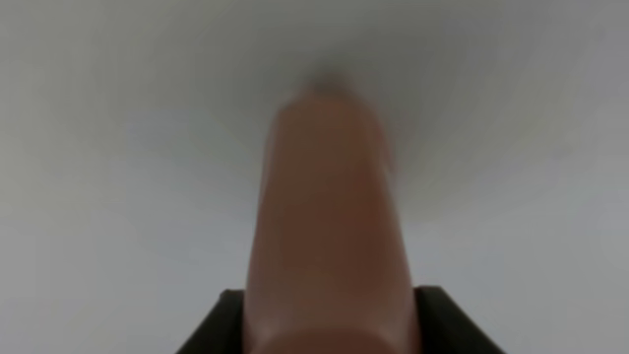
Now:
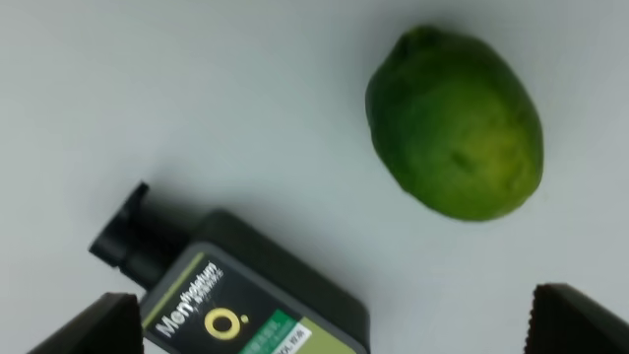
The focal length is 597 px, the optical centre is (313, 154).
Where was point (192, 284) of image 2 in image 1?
out of view
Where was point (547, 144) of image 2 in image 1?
out of view
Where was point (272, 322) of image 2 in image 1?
out of view
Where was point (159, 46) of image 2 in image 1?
out of view
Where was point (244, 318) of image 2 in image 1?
out of view
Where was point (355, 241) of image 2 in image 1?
out of view
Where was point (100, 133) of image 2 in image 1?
out of view
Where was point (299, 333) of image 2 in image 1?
out of view
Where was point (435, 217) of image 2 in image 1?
out of view
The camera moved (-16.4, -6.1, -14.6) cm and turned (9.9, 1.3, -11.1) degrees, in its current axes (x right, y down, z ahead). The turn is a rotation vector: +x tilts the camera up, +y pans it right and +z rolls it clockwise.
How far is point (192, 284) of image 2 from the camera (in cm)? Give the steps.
In image 1: out of view, so can't triangulate
Estimated depth ≈ 27.8 cm
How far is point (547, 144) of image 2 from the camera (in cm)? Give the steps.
In image 1: out of view, so can't triangulate
Estimated depth ≈ 28.1 cm
